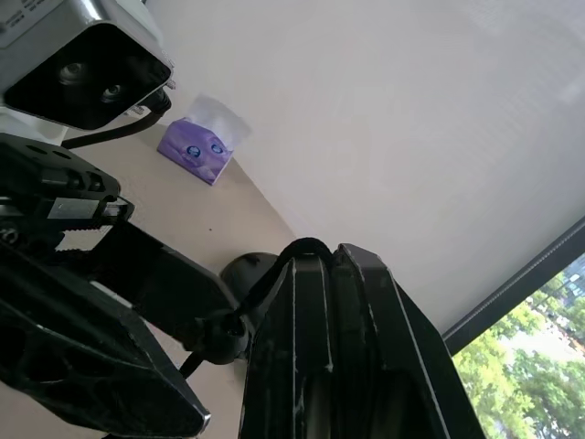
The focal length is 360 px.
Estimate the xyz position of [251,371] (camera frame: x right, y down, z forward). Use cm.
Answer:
(-0.6, 2.5, 6.0)

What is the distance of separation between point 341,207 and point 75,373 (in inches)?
30.34

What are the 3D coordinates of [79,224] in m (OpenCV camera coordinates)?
(-0.076, 0.001, 0.128)

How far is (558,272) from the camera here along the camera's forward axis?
790 millimetres

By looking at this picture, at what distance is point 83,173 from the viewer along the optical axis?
0.402 feet

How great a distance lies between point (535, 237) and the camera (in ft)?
2.60

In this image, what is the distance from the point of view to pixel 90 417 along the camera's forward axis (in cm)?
7.8

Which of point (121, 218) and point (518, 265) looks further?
point (518, 265)

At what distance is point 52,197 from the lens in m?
0.11

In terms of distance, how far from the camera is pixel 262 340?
64 mm

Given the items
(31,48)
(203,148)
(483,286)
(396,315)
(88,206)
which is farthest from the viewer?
(483,286)

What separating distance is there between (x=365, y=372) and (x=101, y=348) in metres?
0.06

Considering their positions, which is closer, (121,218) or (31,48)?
(31,48)

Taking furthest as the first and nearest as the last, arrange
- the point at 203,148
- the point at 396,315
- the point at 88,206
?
1. the point at 203,148
2. the point at 88,206
3. the point at 396,315

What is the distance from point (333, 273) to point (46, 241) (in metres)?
0.10

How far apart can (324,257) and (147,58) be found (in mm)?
80

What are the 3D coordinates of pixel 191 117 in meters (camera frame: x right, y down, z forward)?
(-0.175, -0.185, 0.641)

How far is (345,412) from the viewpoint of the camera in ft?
0.20

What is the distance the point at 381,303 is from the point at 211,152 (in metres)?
0.60

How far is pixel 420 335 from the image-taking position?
65mm

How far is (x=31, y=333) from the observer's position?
7.3cm

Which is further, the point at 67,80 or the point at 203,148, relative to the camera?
the point at 203,148

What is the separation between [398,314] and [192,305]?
9.8 cm
